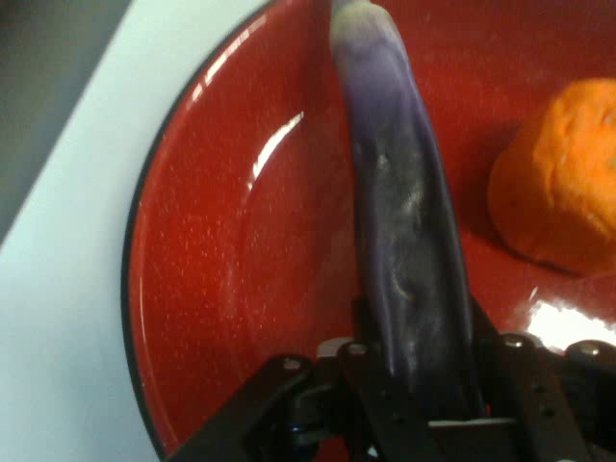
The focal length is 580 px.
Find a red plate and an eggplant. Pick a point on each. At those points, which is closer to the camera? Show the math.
Red plate: at (241, 274), depth ≈ 22.4 cm
Eggplant: at (407, 241), depth ≈ 16.3 cm
Depths: 16.3 < 22.4
Answer: eggplant
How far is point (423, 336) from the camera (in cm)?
15.3
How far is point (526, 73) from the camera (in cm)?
23.9
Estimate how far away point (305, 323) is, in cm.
22.1
